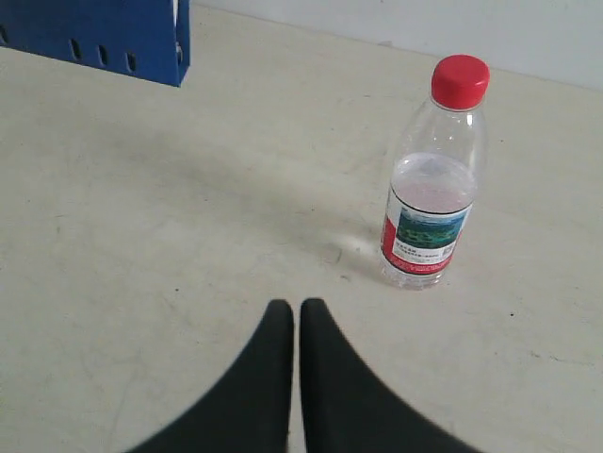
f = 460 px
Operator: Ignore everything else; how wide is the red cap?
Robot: Looks like 3.1 cm.
